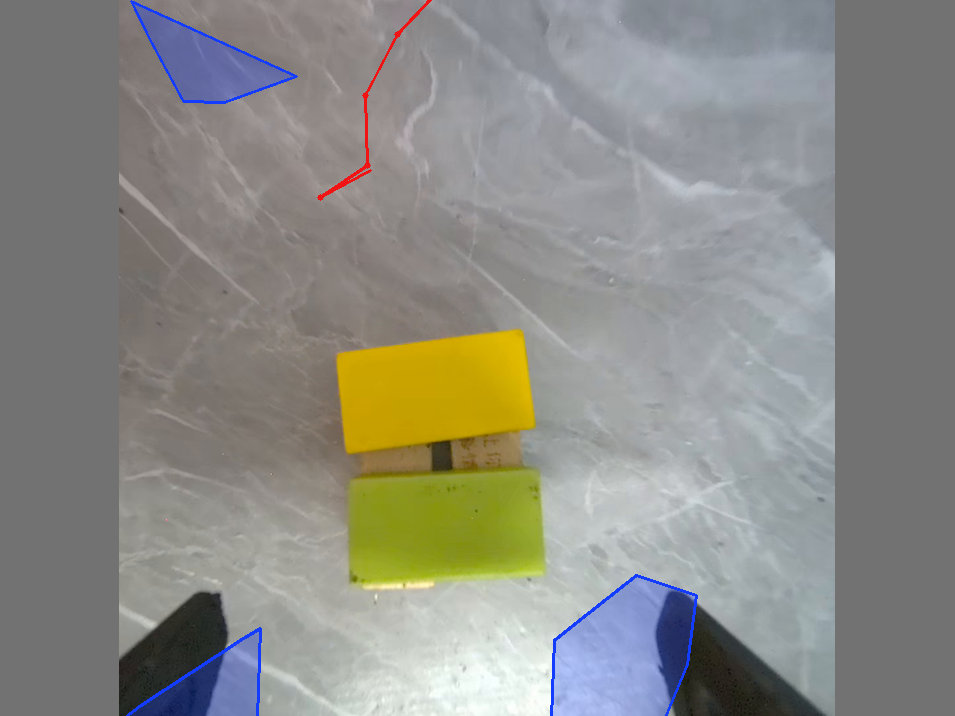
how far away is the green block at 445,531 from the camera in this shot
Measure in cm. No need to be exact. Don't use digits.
fourteen centimetres
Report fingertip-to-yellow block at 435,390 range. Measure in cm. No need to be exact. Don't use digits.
six centimetres
